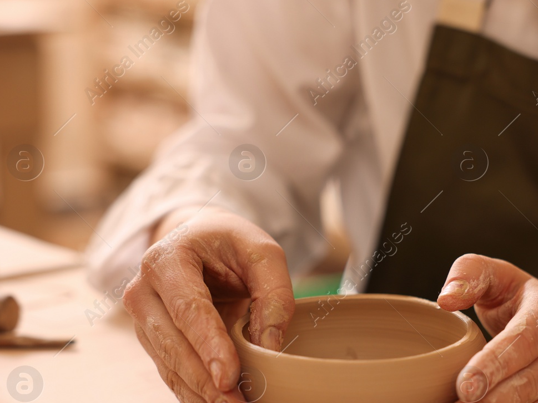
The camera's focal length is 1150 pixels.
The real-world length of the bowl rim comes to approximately 13.8 centimeters.
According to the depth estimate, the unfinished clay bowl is 60.3 centimeters from the camera.
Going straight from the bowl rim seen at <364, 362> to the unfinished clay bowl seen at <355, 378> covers 1.0 centimeters.
